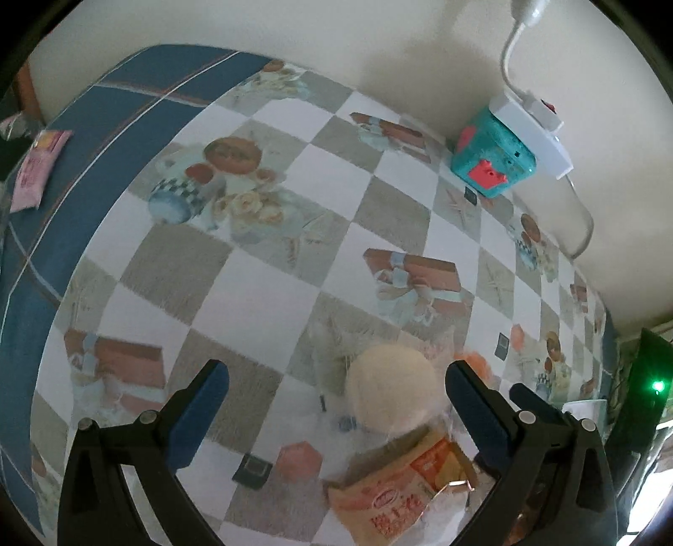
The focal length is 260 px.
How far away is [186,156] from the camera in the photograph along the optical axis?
0.562ft

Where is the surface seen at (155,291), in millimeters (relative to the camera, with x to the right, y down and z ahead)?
(-120, 2, 142)

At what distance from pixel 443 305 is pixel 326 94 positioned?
264mm

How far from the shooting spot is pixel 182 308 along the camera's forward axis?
0.478ft

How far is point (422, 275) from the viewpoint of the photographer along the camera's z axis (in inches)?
8.14

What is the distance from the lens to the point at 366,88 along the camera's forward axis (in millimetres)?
260

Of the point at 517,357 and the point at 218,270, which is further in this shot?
the point at 517,357

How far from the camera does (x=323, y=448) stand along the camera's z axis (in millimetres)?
149

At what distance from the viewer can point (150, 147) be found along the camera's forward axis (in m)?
0.163

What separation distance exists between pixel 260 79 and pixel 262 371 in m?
0.307

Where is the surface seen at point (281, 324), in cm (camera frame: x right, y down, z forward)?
(-3.5, 2.3, 16.3)

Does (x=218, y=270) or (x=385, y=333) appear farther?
(x=385, y=333)

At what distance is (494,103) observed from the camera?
0.601 feet

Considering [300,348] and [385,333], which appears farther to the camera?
[385,333]

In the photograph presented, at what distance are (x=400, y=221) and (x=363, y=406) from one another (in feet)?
0.504

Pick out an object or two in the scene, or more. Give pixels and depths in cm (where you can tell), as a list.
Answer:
- clear wrapper (390,392)
- orange printed snack packet (403,492): 12.2 cm
- pink sachet (35,167)
- white power strip (534,139)

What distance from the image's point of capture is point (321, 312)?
0.174m

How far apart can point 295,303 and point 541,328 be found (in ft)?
0.994
